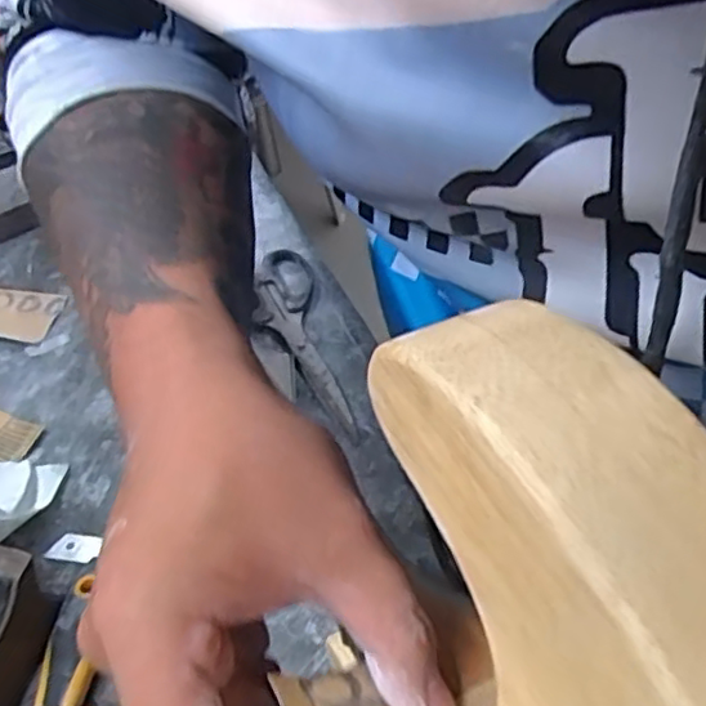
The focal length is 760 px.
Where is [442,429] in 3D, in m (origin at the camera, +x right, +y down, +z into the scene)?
(0.018, 0.016, 0.153)

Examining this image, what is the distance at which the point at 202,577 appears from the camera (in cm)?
17.9

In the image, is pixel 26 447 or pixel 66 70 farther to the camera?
pixel 26 447

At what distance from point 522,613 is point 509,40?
0.11 m

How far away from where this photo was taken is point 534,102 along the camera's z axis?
0.16 meters

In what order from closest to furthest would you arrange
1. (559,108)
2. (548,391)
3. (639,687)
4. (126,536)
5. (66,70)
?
(639,687), (548,391), (559,108), (126,536), (66,70)

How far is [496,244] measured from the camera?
0.672 ft

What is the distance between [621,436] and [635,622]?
0.107 feet

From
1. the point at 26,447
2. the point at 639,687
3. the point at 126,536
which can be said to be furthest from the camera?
the point at 26,447

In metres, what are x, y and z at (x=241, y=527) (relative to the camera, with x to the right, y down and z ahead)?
(-0.028, 0.045, 0.189)

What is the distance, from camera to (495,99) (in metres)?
0.16

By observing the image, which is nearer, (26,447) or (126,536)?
(126,536)

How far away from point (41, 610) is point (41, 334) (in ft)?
0.85

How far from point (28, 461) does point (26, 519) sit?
49 millimetres

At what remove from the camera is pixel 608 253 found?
7.66 inches

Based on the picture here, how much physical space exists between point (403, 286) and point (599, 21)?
154 mm

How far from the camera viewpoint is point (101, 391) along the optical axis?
545 mm

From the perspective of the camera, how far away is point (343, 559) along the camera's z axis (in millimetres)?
198

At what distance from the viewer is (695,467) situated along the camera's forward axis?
0.423 feet

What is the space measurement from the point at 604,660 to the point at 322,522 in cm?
9.2

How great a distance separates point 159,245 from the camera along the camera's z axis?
0.26 meters

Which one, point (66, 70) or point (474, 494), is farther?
point (66, 70)

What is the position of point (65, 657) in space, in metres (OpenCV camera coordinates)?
(-0.153, 0.163, 0.385)
